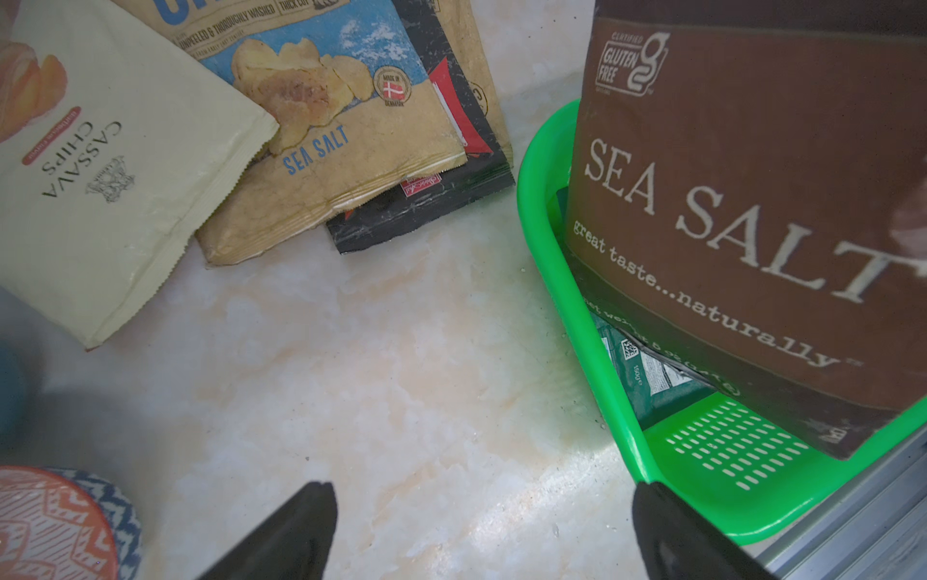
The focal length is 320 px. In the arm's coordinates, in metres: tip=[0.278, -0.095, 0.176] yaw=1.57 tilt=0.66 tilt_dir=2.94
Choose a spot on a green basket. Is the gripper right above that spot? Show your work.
Green basket: at (738, 468)
Where the gripper would land: (442, 412)
Gap right in the image ~ 0.192 m
Gap up in the image ~ -0.028 m
Image right, in the arm's axes = (cos(yaw), sin(yaw)) = (cos(1.57), sin(1.57)) = (0.001, 1.000)
Image up, in the arm's axes = (-sin(yaw), cos(yaw)) = (-1.000, 0.001)
Move = gap right * image right + gap up * image up = 0.192 * (0.001, 1.000) + (-0.028) * (-1.000, 0.001) = (0.028, 0.192) m
Goal = tip + move = (0.278, -0.095) + (0.028, 0.192) = (0.306, 0.097) m
Length of the move = sqrt(0.028**2 + 0.192**2) = 0.194 m
Lined up (within 0.02 m)? 0.194 >= 0.02, so no
